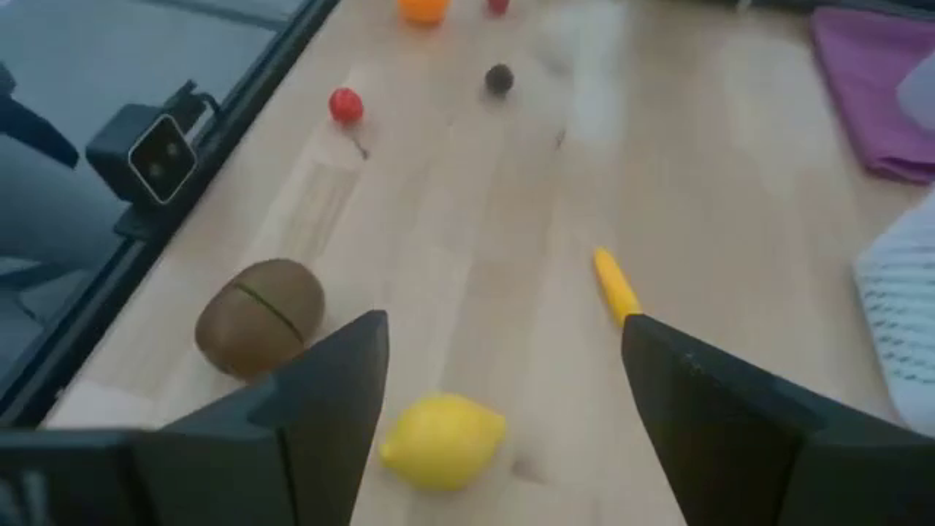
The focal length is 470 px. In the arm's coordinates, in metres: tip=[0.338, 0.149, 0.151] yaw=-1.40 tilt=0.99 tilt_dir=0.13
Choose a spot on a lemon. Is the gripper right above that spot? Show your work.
Lemon: at (443, 439)
Where the gripper would land: (470, 465)
Offset right in the picture ≈ -0.012 m
Offset up in the picture ≈ 0.010 m
Picture right, in the arm's axes = (cos(yaw), sin(yaw)) = (cos(-1.40), sin(-1.40)) = (0.170, -0.985)
Picture up, in the arm's axes = (-sin(yaw), cos(yaw)) = (0.985, 0.170)
Move = offset right × picture right + offset up × picture up = -0.012 × (0.170, -0.985) + 0.010 × (0.985, 0.170) = (0.008, 0.014) m
New position = tip + move = (0.338, 0.149) + (0.008, 0.014) = (0.346, 0.163) m
Distance to move = √(0.008² + 0.014²) = 0.016 m
Lined up (within 0.02 m)? 0.016 < 0.02, so yes
